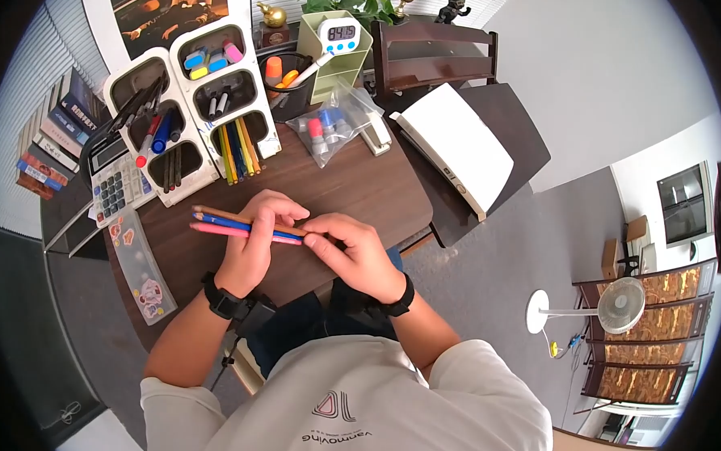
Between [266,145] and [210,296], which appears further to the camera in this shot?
[266,145]

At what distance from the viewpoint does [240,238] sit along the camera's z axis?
9.98 inches

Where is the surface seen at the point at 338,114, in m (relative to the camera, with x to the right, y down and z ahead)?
(-0.038, -0.189, 0.394)

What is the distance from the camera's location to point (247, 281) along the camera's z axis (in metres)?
0.27

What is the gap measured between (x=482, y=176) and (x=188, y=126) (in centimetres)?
62.6

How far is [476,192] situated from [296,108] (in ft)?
1.47

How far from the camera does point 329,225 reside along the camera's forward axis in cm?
31.0

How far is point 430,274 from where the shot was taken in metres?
1.25

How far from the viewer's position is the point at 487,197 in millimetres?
564

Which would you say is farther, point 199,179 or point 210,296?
point 199,179

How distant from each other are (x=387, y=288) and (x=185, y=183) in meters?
0.33

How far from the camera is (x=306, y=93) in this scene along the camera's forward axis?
391 mm

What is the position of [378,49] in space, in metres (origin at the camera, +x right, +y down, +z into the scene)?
(0.046, -0.442, 0.508)

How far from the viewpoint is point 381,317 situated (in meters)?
0.35

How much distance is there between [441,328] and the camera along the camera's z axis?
381mm

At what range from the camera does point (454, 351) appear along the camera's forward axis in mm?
341

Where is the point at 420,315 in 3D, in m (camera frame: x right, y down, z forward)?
(0.096, 0.145, 0.374)

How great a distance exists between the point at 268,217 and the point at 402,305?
0.695ft

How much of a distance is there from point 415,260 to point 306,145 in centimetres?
97.6

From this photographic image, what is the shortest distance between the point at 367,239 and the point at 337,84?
0.915 feet
